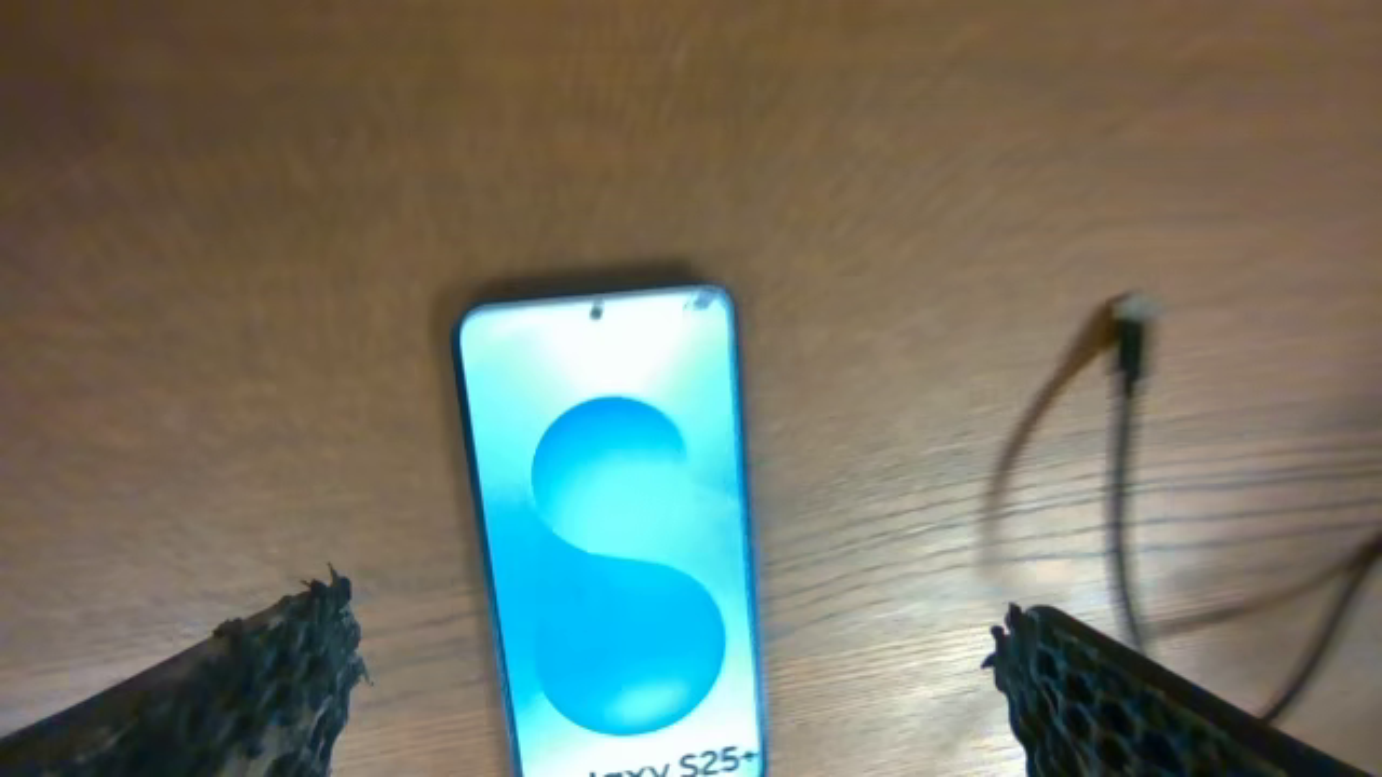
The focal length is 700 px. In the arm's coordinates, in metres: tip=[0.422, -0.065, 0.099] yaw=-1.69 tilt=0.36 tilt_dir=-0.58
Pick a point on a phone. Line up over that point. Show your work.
Phone: pixel (597, 374)
Going straight down, the gripper lands at: (627, 464)
Offset right in the picture: about -0.008 m
Offset up in the picture: about 0.024 m
Picture right, in the arm's axes = (cos(yaw), sin(yaw)) = (cos(-1.69), sin(-1.69)) = (-0.119, -0.993)
Picture up, in the arm's axes = (-sin(yaw), cos(yaw)) = (0.993, -0.119)
Move = offset right * picture right + offset up * picture up = -0.008 * (-0.119, -0.993) + 0.024 * (0.993, -0.119) = (0.025, 0.005) m
Goal = tip + move = (0.422, -0.065) + (0.025, 0.005) = (0.447, -0.060) m
Length of the move = sqrt(0.025^2 + 0.005^2) = 0.025 m
Already lined up (within 0.02 m)? 0.025 >= 0.02, so no
